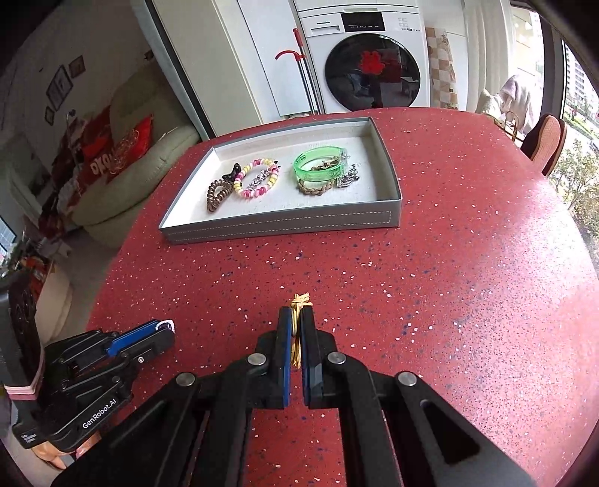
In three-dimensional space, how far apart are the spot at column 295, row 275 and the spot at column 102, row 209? 53.3 inches
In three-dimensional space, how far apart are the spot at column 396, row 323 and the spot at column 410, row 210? 5.0 inches
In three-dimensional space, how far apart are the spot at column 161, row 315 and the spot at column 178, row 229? 4.2 inches
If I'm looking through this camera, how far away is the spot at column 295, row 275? 8.5 inches
